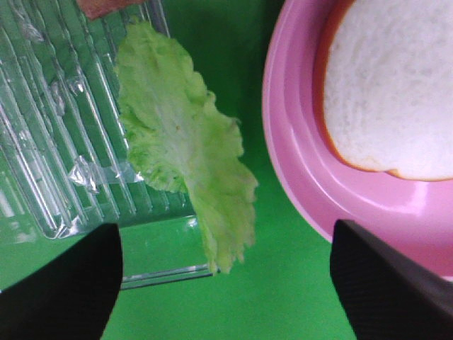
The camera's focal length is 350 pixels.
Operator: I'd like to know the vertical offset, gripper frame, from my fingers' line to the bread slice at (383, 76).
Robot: up 4.9 cm
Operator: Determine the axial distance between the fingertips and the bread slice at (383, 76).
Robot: 6.2 cm
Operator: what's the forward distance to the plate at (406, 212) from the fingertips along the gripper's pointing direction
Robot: 7.7 cm
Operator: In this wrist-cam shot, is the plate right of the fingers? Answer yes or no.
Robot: yes
